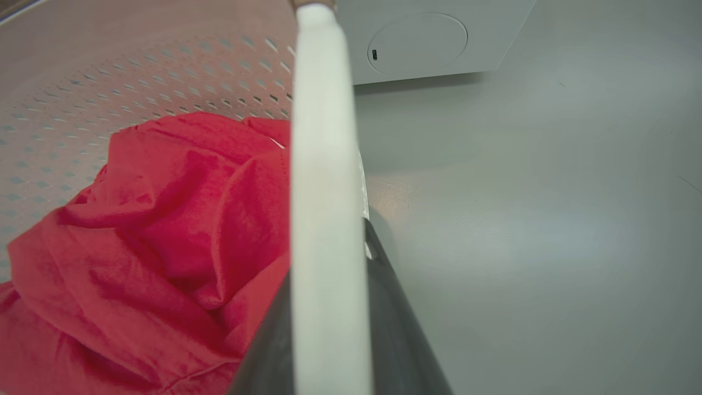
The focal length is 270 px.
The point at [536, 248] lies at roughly 11.5 inches from the camera.
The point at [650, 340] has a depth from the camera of 10.0 inches.
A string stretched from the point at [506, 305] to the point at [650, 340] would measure 6.3 inches.
